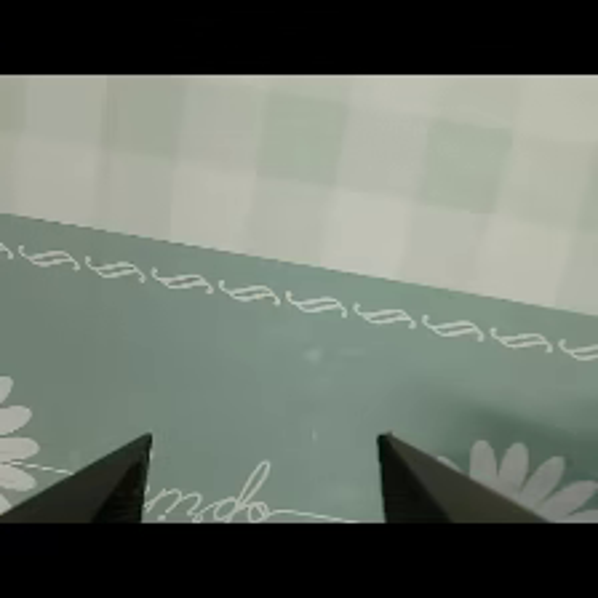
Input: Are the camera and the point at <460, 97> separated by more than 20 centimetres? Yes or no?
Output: yes
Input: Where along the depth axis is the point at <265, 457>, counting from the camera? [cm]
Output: ~34.4 centimetres
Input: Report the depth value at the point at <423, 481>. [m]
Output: ~0.159 metres
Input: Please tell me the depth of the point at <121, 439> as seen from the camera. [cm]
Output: ~34.7 centimetres
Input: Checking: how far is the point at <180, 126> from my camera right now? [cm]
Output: ~31.0 centimetres
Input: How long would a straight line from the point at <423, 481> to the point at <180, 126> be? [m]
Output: ~0.224 metres
